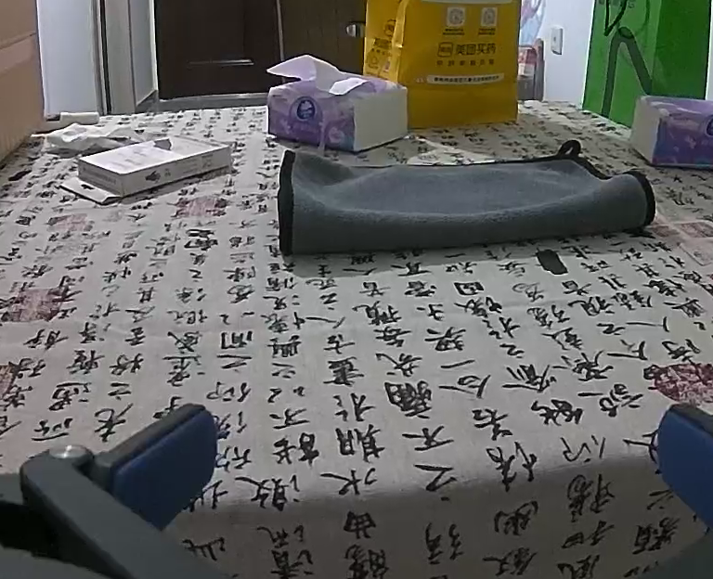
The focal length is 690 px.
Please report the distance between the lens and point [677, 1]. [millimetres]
Roughly 750 millimetres from the viewpoint.

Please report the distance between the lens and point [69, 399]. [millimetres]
Roughly 330 millimetres from the viewpoint.

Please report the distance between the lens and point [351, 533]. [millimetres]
Roughly 275 millimetres from the viewpoint.

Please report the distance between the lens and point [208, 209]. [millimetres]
Roughly 577 millimetres from the viewpoint.

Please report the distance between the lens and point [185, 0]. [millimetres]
Roughly 4582 millimetres from the viewpoint.

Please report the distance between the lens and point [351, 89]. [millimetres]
Roughly 706 millimetres from the viewpoint.

